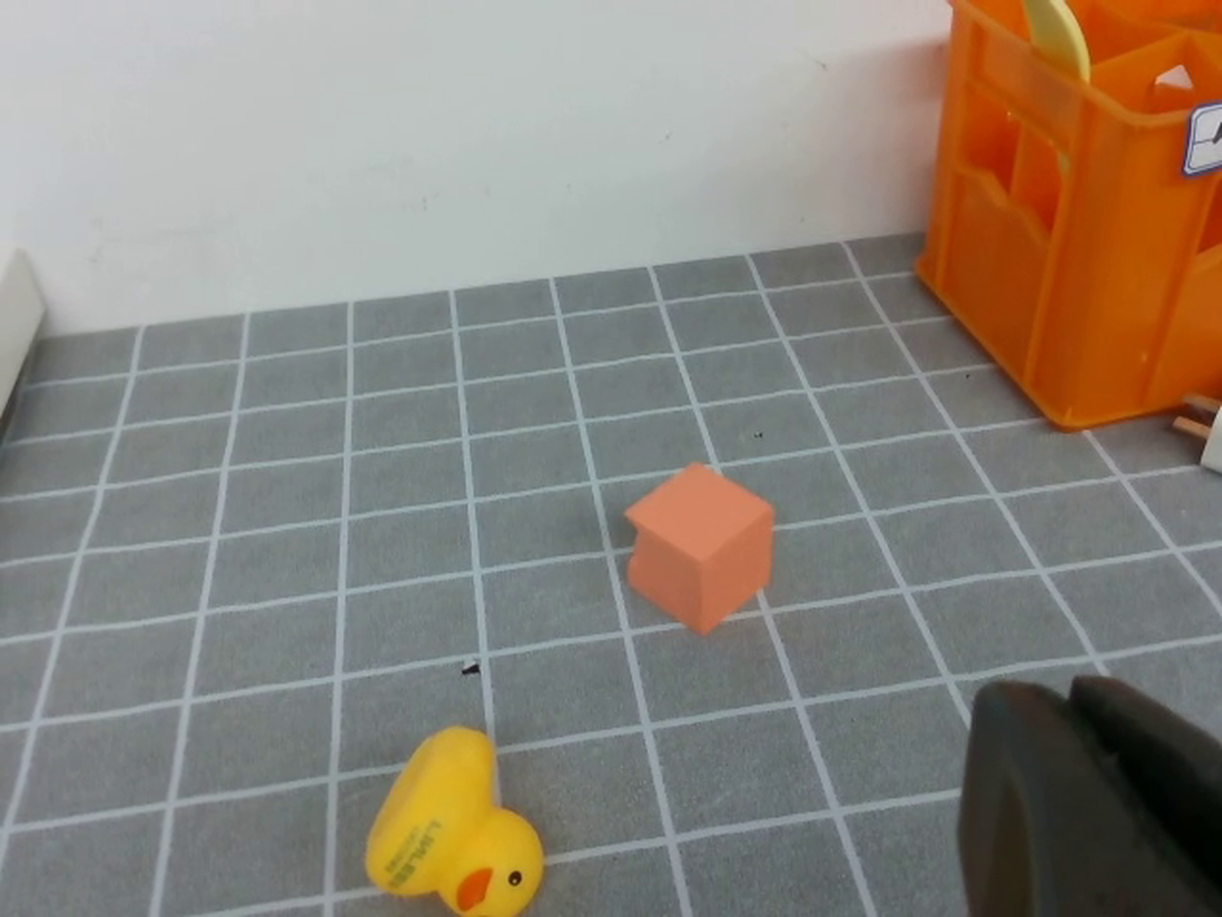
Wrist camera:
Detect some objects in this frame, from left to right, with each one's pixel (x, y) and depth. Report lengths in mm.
yellow rubber duck: [440, 830]; 300 mm
orange cube: [703, 549]; 373 mm
orange plastic crate: [1070, 235]; 418 mm

